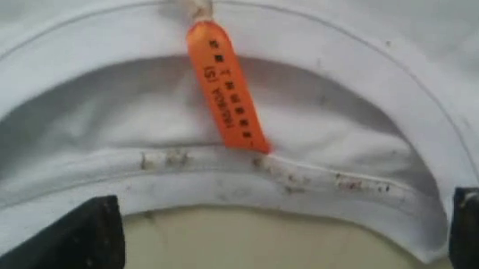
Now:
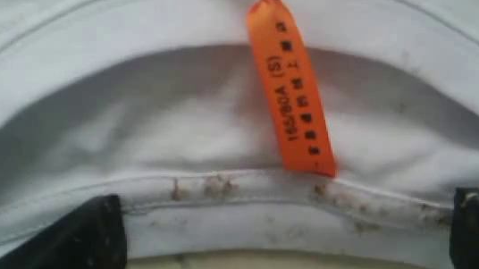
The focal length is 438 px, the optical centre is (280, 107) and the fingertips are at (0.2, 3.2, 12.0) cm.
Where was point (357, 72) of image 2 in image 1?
[283, 74]
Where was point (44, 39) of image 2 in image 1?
[30, 53]
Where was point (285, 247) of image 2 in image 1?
[233, 203]
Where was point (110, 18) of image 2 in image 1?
[80, 36]
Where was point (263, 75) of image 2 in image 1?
[201, 80]
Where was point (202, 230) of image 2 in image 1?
[166, 191]
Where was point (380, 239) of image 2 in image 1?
[305, 199]
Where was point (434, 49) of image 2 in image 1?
[343, 56]
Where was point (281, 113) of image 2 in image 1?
[218, 107]
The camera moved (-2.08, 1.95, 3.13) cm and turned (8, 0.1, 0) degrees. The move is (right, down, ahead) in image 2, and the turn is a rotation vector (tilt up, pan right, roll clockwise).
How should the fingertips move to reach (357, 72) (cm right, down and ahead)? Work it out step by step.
In image 1: (283, 74)
Lens distortion: small
Corrected for the turn = (283, 74) rotated by (-8, -0.1, 0) degrees = (282, 135)
Parallax in x = 282 − 357 = -75 px
Pixels from centre = 282 − 280 = 2 px
Depth = (focal length × move right − pixels from centre × move ahead) / parallax = (438 × (-2.08) − 2 × 3.13) / (-75) = (-911.04 − 6.26) / (-75) = -917.3 / (-75) = 12.2 cm
Right of the camera = (x − centre x) × depth / focal length = (357 − 280) × 12.2 / 438 = 2.1 cm
Down from the camera = (y − centre y) × depth / focal length = (72 − 107) × 12.2 / 438 = -1.0 cm
Offset = (right, down, depth) − fingertips = (2.1, -1.0, 12.2) − (0.2, 3.2, 12.0) = (1.9, -4.2, 0.2) cm
Between the fingers? no
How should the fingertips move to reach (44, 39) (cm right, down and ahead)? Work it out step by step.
In image 1: (30, 53)
Lens distortion: small
Corrected for the turn = (30, 53) rotated by (-8, -0.1, 0) degrees = (31, 114)
Parallax in y = 114 − 39 = 75 px
Pixels from centre = 114 − 107 = 7 px
Depth = (focal length × move down − pixels from centre × move ahead) / parallax = (438 × 1.95 − 7 × 3.13) / 75 = (854.1 − 21.91) / 75 = 832.19 / 75 = 11.1 cm
Right of the camera = (x − centre x) × depth / focal length = (44 − 280) × 11.1 / 438 = -6.0 cm
Down from the camera = (y − centre y) × depth / focal length = (39 − 107) × 11.1 / 438 = -1.7 cm
Offset = (right, down, depth) − fingertips = (-6.0, -1.7, 11.1) − (0.2, 3.2, 12.0) = (-6.2, -4.9, -0.9) cm
Between the fingers? no
